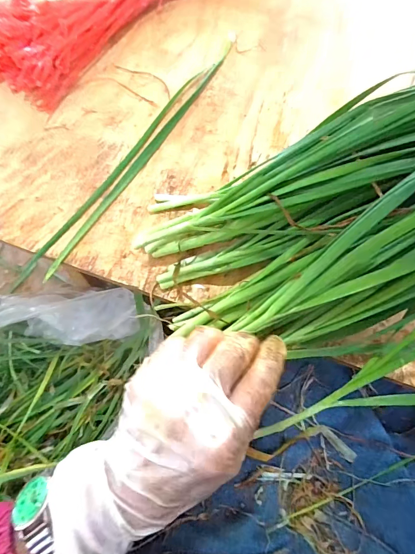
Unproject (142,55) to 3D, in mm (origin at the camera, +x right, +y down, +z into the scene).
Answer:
(-70, -240, 384)

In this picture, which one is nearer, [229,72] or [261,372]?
[261,372]

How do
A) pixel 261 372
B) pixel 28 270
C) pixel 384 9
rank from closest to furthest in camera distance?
1. pixel 261 372
2. pixel 384 9
3. pixel 28 270

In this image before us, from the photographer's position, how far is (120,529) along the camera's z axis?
0.186 metres

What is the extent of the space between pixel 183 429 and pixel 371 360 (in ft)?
0.540

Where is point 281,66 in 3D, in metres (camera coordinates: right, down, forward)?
(0.079, -0.225, 0.376)

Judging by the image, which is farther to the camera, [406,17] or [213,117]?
[406,17]

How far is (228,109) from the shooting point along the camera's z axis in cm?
36.0

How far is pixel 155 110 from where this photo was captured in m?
0.360

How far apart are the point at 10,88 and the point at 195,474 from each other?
407 millimetres

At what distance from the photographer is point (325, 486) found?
1.109ft

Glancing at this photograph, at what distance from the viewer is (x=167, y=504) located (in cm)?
18.7

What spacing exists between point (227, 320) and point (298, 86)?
0.267m

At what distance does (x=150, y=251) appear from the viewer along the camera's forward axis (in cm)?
30.0

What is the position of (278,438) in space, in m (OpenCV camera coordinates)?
(0.063, 0.144, 0.312)

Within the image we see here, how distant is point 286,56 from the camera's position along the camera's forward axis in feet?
1.246

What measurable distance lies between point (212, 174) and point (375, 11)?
0.927 feet

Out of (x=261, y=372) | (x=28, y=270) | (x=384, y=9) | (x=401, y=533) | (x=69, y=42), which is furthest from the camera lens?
(x=28, y=270)

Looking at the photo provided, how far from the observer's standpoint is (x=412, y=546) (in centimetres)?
29.9

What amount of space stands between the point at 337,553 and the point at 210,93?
17.94 inches

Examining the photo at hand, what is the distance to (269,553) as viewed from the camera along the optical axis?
292 mm

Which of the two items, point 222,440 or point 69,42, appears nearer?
point 222,440

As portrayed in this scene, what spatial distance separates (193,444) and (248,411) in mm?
32
